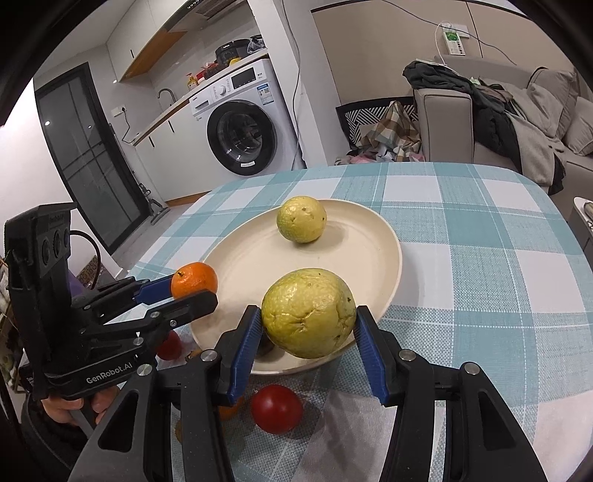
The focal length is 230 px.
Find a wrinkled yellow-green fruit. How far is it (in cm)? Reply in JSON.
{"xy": [310, 308], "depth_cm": 9.8}
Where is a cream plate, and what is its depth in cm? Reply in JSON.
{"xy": [357, 246], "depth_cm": 21.2}
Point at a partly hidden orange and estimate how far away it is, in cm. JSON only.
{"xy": [192, 278], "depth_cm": 15.6}
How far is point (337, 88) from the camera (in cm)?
122.7
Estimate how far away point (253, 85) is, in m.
0.882
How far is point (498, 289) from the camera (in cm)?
13.5
